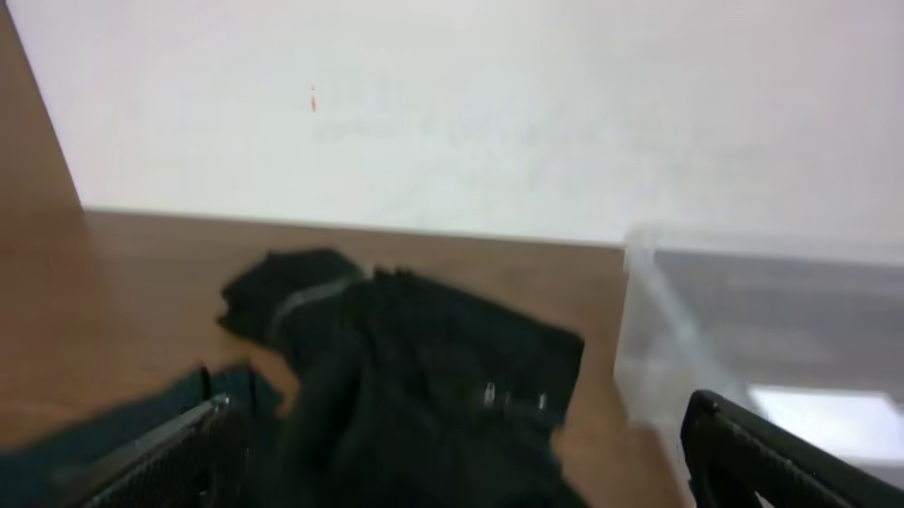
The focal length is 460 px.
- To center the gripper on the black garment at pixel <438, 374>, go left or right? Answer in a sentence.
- For alignment with the black garment at pixel <438, 374>, the direction of travel is left.
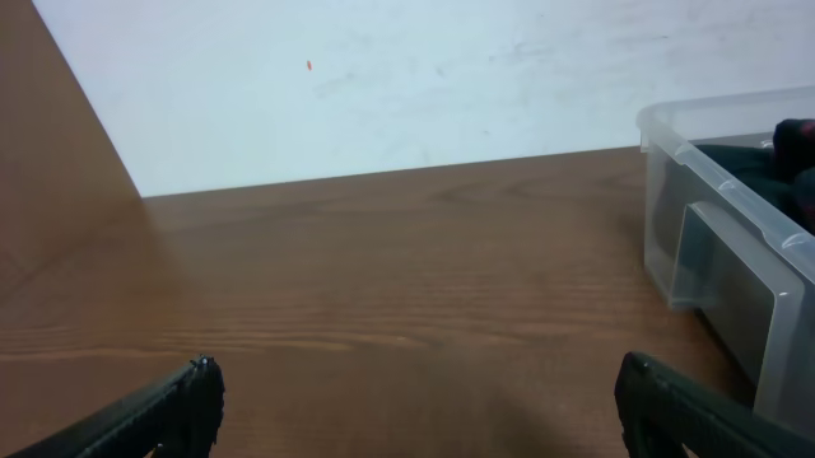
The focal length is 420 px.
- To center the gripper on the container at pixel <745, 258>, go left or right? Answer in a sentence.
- For alignment with the container at pixel <745, 258>, the direction of travel is right.
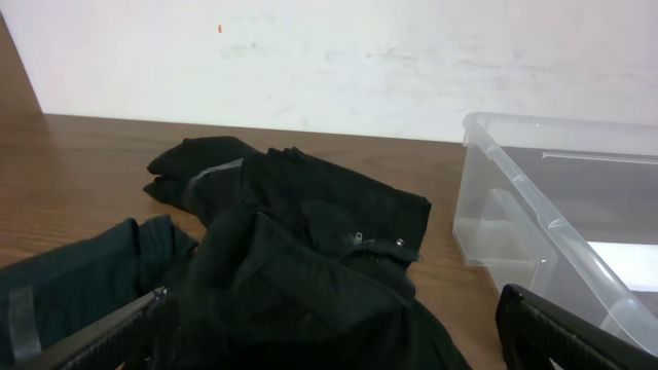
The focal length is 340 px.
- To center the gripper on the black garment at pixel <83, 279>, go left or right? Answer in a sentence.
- For alignment with the black garment at pixel <83, 279>, the direction of travel is left.
